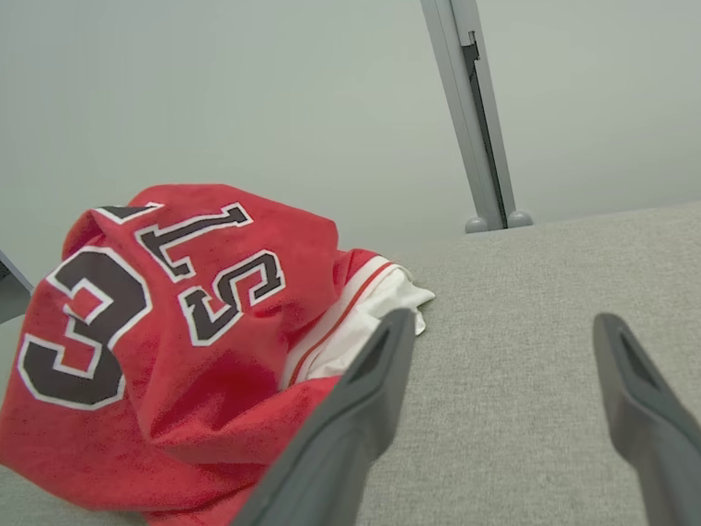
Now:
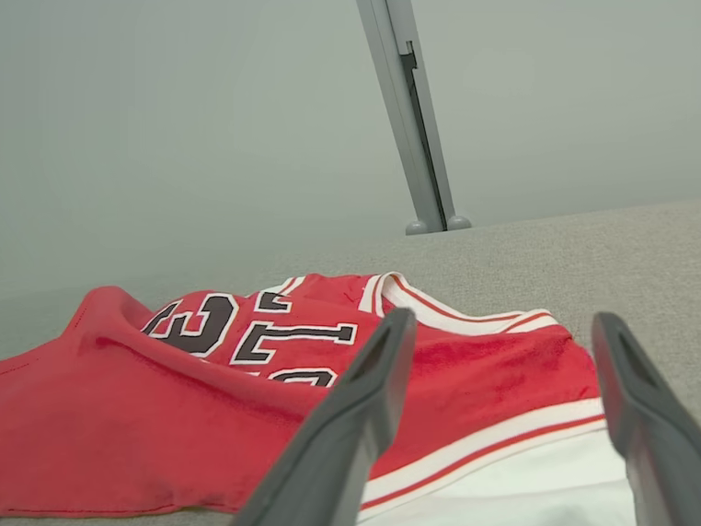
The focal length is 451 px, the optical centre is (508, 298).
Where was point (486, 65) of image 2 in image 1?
[550, 53]
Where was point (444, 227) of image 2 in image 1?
[505, 223]
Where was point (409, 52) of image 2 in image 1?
[471, 42]
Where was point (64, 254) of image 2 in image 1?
hidden
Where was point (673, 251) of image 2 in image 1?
out of view
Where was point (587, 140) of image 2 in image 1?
[657, 129]
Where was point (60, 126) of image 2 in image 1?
[134, 130]
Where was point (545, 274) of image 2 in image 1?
[631, 275]
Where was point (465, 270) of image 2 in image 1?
[541, 270]
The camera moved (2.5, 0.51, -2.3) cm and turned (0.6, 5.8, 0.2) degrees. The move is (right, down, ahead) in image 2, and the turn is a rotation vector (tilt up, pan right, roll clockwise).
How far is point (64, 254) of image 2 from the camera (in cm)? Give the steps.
Match in image 1: hidden, so can't triangulate
Estimated depth ≈ 78.6 cm
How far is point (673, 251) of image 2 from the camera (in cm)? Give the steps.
Match in image 1: out of view, so can't triangulate
Estimated depth ≈ 35.5 cm
